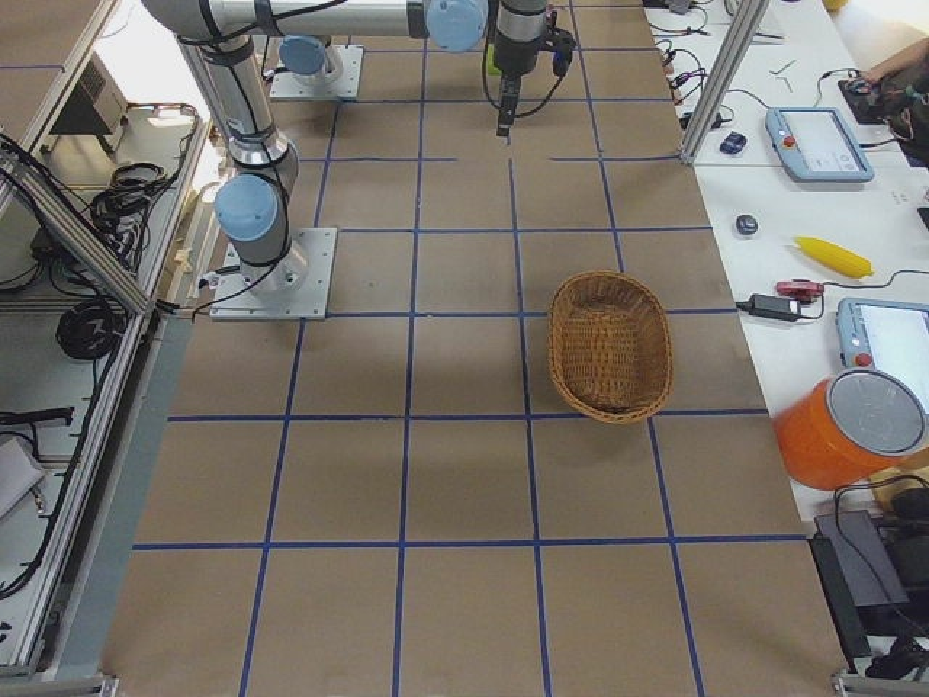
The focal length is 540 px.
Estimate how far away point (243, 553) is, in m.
0.940
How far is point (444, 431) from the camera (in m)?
1.050
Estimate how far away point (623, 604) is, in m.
0.894
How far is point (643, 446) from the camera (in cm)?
102.8
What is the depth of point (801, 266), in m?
1.342
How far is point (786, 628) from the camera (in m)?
0.875
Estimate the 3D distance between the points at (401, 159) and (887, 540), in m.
1.330
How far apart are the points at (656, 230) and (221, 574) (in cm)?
116.9
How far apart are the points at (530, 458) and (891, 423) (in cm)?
61.7
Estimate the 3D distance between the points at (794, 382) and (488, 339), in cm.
68.3
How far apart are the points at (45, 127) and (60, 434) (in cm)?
94.4
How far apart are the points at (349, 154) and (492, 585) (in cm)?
111.0
